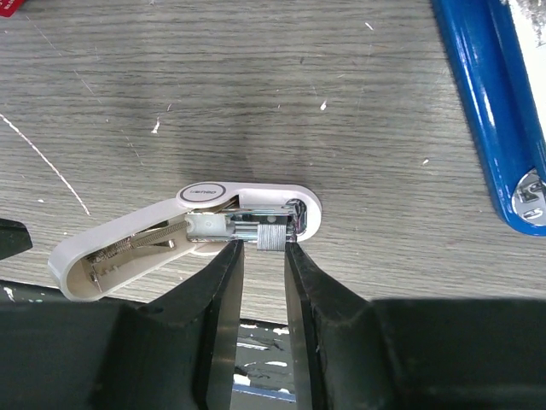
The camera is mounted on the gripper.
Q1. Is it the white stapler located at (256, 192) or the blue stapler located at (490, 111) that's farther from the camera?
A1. the white stapler

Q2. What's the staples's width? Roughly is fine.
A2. That'd be about 13 mm.

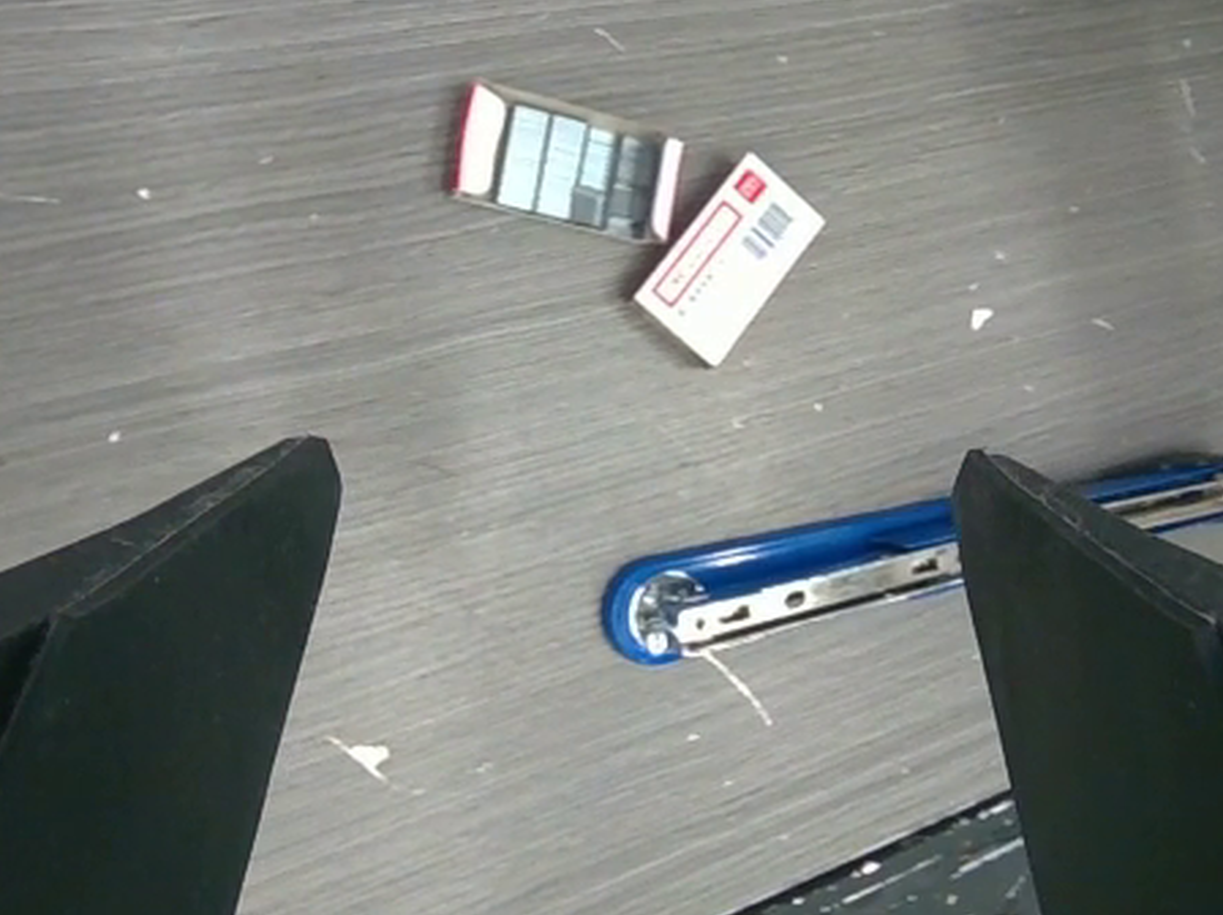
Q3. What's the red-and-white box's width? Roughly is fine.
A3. That'd be about 39 mm.

